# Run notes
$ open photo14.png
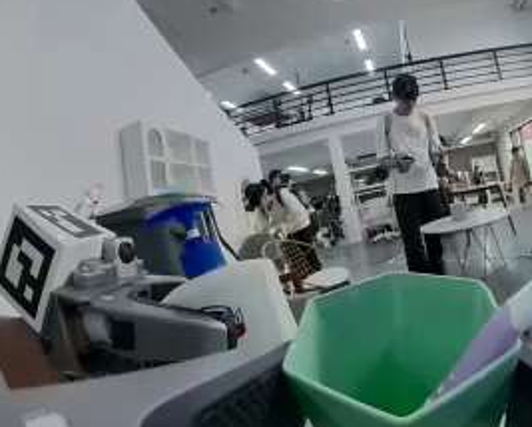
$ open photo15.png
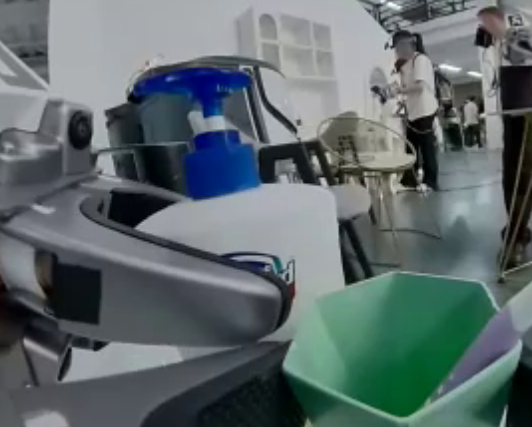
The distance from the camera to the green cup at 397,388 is 0.10 metres.
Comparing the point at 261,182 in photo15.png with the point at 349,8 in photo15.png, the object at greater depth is the point at 349,8 in photo15.png.
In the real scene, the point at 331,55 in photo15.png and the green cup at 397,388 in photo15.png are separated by 3.47 metres, point to point.
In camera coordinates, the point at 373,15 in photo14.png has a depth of 5.49 metres.
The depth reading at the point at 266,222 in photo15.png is 0.12 metres.
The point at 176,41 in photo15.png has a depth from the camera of 2.37 metres.
